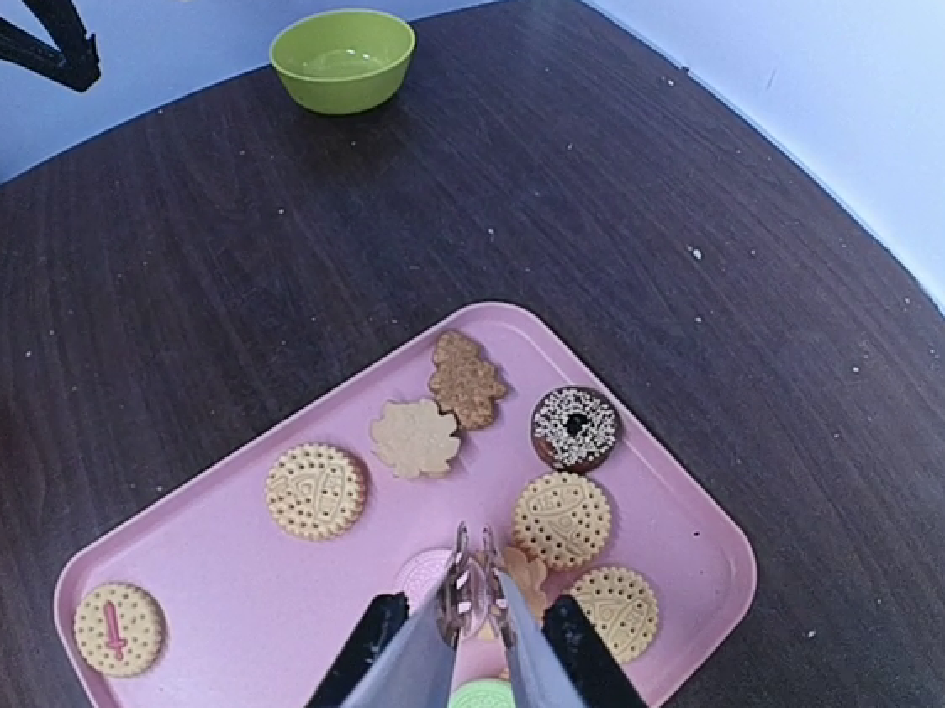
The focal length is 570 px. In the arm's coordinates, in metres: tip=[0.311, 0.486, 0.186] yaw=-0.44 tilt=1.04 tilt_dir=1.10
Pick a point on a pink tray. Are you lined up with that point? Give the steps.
Pink tray: pixel (261, 604)
Going straight down, the gripper lands at: (455, 650)
Error right in the picture: about -0.090 m
Error up in the picture: about 0.016 m
Picture right, in the arm's axes = (cos(yaw), sin(yaw)) = (cos(-0.44), sin(-0.44)) = (0.905, -0.426)
Picture up, in the arm's axes = (-sin(yaw), cos(yaw)) = (0.426, 0.905)
Move = error right * picture right + error up * picture up = -0.090 * (0.905, -0.426) + 0.016 * (0.426, 0.905) = (-0.075, 0.053) m
Target = tip + move = (0.311, 0.486) + (-0.075, 0.053) = (0.236, 0.539) m
Distance to move = sqrt((-0.075)^2 + 0.053^2) = 0.092 m
Lined up (within 0.02 m)? 0.092 >= 0.02, so no
